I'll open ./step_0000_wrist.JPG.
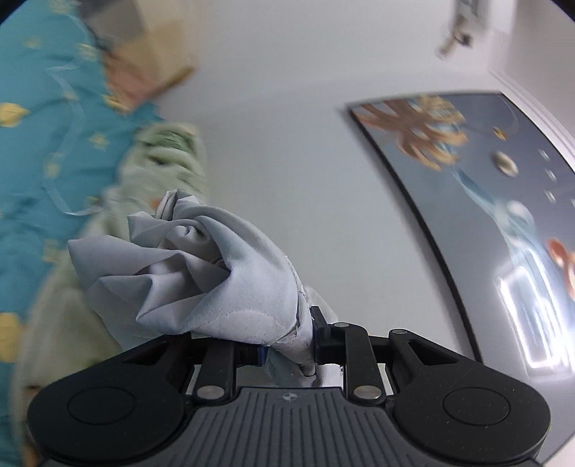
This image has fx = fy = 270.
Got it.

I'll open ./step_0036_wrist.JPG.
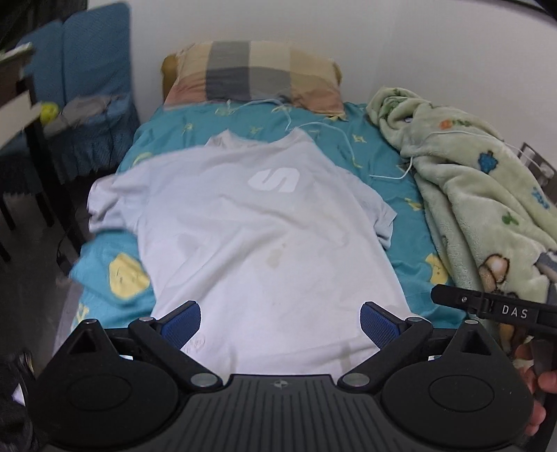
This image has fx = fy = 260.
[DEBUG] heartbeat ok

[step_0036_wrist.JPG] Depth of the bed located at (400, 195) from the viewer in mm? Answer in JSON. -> {"value_mm": 571}
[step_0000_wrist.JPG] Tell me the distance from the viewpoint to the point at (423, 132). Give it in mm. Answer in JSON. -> {"value_mm": 869}
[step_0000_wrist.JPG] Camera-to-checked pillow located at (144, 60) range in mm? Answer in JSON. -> {"value_mm": 630}
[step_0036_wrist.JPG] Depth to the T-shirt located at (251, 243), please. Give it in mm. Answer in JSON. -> {"value_mm": 346}
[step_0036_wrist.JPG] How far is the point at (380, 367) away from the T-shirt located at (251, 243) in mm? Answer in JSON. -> {"value_mm": 291}
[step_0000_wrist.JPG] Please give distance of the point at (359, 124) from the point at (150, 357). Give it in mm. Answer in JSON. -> {"value_mm": 1074}
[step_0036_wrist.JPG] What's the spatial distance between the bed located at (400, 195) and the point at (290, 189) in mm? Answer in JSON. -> {"value_mm": 286}
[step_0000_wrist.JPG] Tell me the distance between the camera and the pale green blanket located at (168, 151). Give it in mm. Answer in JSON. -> {"value_mm": 650}
